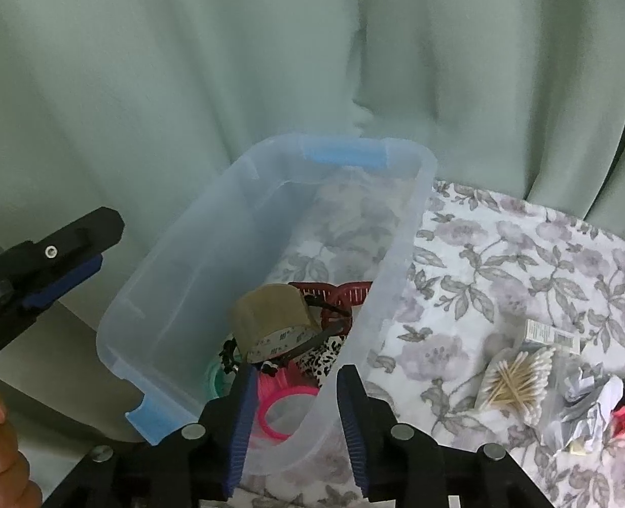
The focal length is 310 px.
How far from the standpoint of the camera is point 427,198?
0.234 metres

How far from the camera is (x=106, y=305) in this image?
0.273 m

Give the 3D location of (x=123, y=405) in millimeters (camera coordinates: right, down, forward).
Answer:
(-323, 252, 413)

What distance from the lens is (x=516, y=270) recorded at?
1.130ft

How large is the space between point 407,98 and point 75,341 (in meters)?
0.563

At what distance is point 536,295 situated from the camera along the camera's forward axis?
313mm

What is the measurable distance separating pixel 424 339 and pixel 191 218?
0.274 metres

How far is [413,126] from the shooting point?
1.394 feet

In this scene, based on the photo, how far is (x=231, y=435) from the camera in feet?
0.243

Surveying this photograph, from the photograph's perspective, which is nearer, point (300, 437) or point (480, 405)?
point (300, 437)

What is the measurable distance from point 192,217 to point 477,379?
0.334 metres

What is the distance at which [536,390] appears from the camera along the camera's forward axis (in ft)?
0.645

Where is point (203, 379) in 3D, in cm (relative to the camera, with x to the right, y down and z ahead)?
(-12.4, 14.2, 31.8)

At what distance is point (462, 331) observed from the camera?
0.311 meters

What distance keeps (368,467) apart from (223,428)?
0.139ft

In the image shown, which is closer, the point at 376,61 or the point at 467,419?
the point at 467,419

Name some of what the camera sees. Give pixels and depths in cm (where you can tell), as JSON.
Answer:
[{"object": "brown tape roll", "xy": [272, 321], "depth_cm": 28.2}, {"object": "clear plastic container", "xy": [395, 258]}, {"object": "small white label", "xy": [551, 333], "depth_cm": 23.6}, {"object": "pink roller", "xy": [282, 407]}, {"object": "floral cloth", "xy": [515, 258], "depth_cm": 35.6}, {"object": "crumpled wrapper", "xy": [587, 399]}]
